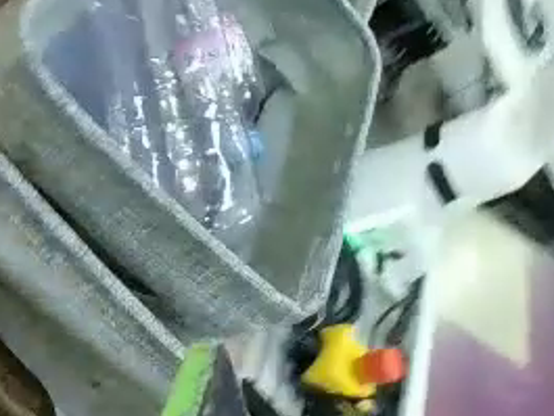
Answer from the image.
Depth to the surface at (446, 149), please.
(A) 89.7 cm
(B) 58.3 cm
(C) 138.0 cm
A
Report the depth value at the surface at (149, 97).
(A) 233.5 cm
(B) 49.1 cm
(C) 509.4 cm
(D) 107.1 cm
B
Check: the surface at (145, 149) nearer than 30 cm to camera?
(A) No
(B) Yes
A
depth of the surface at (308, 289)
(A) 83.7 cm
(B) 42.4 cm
B
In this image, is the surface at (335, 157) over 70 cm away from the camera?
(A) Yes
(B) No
B
